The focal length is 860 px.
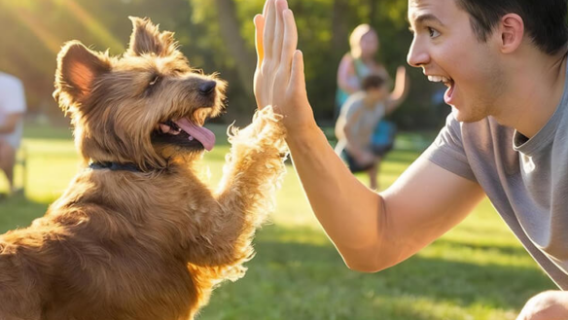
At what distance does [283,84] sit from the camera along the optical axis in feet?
11.1

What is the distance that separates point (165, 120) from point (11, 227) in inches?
255

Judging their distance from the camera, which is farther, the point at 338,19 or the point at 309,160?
the point at 338,19

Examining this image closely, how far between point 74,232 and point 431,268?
5.58 m

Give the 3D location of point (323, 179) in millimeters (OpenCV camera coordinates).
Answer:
(160, 79, 3476)

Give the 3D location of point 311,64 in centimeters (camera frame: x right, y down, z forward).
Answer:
(131, -448, 4034)

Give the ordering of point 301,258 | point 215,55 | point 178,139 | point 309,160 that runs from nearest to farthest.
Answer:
point 309,160 < point 178,139 < point 301,258 < point 215,55

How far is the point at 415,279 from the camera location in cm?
793

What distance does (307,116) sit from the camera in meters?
3.41

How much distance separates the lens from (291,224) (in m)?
11.8

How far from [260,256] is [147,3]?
61.3 metres

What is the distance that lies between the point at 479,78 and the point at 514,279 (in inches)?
214

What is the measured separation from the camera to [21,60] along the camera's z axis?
57.5 meters

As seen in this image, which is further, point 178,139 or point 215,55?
point 215,55

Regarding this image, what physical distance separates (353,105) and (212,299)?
5381mm

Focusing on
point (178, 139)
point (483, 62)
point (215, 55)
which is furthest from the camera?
point (215, 55)

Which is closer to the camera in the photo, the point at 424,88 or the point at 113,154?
the point at 113,154

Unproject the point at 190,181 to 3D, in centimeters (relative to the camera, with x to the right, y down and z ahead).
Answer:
(-44, 10, 404)

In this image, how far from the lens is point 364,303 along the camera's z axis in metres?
6.79

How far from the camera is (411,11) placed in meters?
3.03

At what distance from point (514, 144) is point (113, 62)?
206cm

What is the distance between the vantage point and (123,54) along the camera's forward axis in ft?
14.7

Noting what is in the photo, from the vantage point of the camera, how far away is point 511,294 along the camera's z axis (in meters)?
7.34
